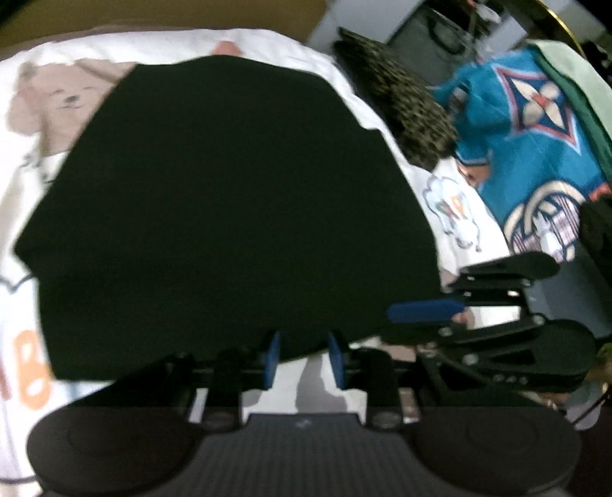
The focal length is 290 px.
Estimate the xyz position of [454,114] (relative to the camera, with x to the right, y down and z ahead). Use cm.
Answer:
(34.1, -35.0, 49.9)

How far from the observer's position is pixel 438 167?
0.438m

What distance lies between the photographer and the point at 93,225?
0.132 metres

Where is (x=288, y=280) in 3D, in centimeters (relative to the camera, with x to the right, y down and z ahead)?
(-0.9, 0.7, 18.4)

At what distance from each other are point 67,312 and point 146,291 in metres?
0.050

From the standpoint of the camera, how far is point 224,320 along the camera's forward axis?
0.521 feet

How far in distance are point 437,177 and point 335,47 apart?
1.103 ft

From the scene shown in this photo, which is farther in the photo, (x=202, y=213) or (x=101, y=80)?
(x=101, y=80)

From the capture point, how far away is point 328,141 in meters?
0.234

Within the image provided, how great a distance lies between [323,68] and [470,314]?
0.454 m

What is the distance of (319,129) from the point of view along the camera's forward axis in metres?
0.232

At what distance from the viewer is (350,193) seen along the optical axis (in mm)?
232

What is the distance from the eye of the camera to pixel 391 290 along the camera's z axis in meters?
0.224

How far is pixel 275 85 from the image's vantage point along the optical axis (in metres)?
0.218

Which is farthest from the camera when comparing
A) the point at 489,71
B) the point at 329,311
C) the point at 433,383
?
the point at 489,71

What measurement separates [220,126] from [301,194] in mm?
82

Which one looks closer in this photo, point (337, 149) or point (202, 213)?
point (202, 213)

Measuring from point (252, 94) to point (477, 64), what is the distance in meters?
0.535

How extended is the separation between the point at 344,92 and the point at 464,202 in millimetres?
282

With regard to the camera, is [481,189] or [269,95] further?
[481,189]

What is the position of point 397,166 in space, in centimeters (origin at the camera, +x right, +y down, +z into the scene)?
(11.3, -12.5, 31.1)

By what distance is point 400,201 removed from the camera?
27.2 cm

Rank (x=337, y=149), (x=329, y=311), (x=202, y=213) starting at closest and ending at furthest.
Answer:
(x=202, y=213) < (x=329, y=311) < (x=337, y=149)
